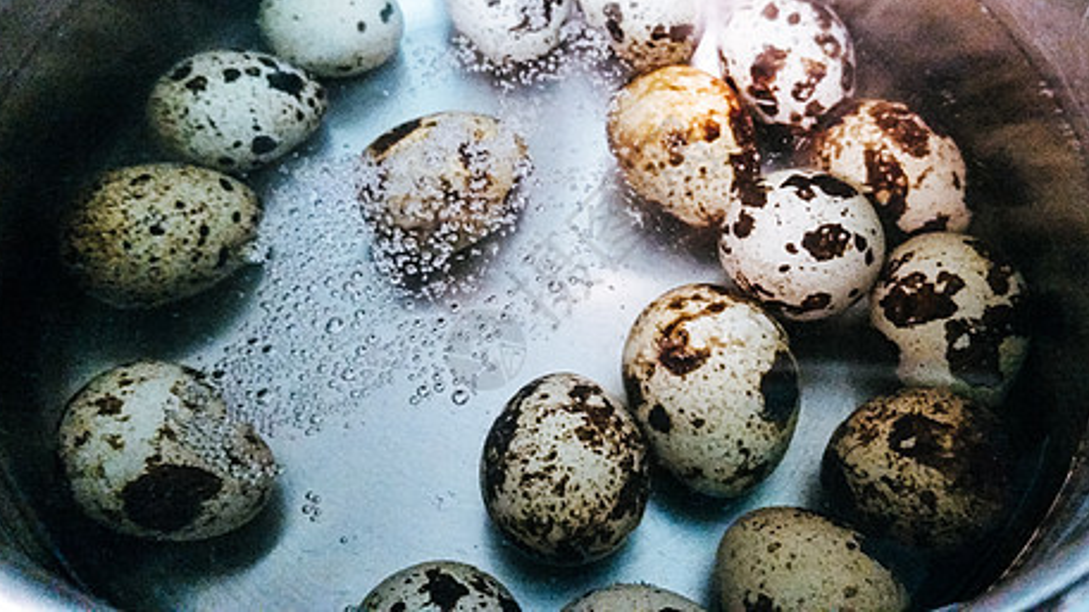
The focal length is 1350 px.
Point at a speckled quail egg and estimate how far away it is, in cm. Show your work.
Pixel: (163, 456)
Edge pixels: (65, 415), (265, 498)
Size in the image = sqrt((265 - 65)**2 + (498 - 415)**2) = 217 px
Real size ~ 3.2 cm
Distance from the camera = focal length * real size / size in the image = 1350 * 3.2 / 217 = 19.9 cm
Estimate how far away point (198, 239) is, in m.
0.22
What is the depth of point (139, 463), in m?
0.20
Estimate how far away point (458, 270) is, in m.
0.24
